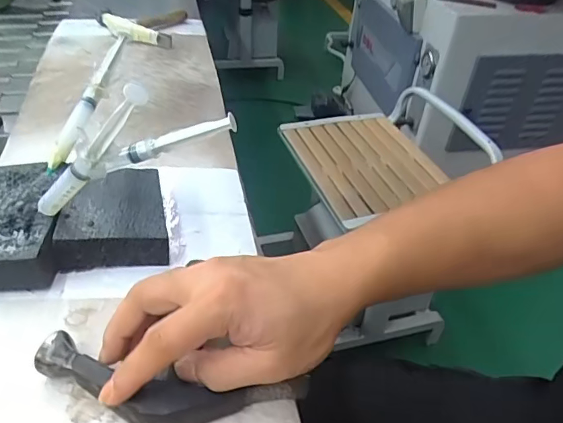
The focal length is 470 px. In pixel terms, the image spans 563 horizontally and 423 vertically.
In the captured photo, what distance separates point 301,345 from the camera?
0.278 meters

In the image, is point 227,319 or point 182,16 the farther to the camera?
point 182,16

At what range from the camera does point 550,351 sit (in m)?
1.366

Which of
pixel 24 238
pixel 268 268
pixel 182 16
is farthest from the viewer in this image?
pixel 182 16

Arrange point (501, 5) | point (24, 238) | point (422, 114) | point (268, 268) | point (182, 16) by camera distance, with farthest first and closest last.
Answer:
point (422, 114) → point (501, 5) → point (182, 16) → point (24, 238) → point (268, 268)

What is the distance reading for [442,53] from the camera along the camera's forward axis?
4.241 feet

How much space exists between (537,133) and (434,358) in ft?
2.521

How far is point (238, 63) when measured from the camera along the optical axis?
2.262 m

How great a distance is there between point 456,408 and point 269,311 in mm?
317

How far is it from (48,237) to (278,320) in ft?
0.660

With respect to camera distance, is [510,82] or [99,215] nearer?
[99,215]

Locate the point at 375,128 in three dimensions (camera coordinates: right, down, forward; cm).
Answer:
(21.7, -19.1, 109.9)

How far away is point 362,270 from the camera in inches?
12.19

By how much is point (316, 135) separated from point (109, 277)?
2.546 feet

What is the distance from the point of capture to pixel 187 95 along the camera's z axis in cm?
62.2

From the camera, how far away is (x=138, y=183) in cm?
41.9

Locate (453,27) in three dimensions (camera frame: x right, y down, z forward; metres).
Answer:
(0.448, -0.482, 1.255)

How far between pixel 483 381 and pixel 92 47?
70.7 cm

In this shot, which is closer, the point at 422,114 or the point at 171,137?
the point at 171,137

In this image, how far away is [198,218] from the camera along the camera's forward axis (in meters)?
0.440

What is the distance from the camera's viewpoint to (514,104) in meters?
1.408

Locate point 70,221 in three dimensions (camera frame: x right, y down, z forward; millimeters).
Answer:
(-169, 8, 367)

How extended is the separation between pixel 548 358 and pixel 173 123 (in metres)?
1.296
